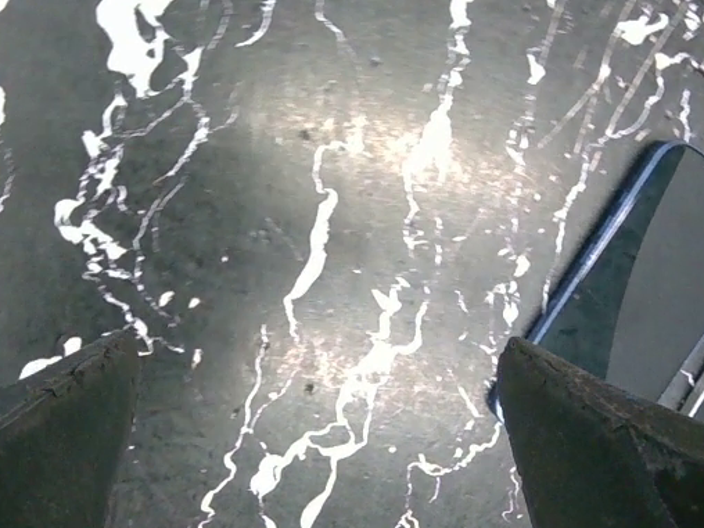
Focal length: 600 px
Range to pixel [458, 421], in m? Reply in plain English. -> The range from the camera to pixel [458, 421] is 0.276 metres.
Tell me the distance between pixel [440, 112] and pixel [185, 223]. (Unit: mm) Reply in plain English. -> Between pixel [440, 112] and pixel [185, 223], the distance is 114 millimetres.
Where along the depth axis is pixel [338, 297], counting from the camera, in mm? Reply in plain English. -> In this image, the depth of pixel [338, 297] is roughly 257 millimetres.
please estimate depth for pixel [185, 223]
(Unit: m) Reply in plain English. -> The camera is separated from pixel [185, 223] by 0.241 metres.
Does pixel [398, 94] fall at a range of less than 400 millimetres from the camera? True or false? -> True.
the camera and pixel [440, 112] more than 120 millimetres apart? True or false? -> True.
